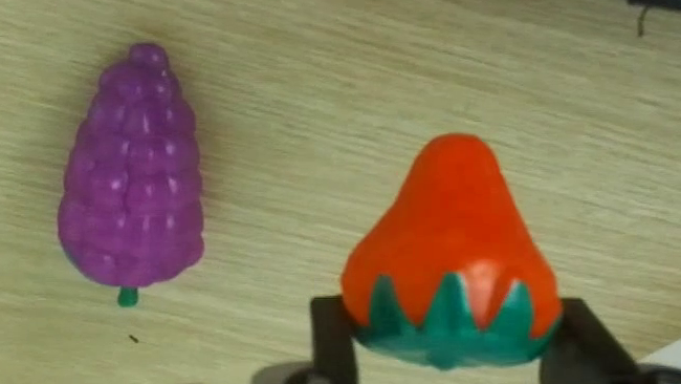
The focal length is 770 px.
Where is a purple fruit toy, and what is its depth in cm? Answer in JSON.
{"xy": [130, 210], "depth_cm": 23.3}
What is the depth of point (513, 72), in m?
0.239
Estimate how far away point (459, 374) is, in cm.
30.3
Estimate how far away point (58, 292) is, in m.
0.297
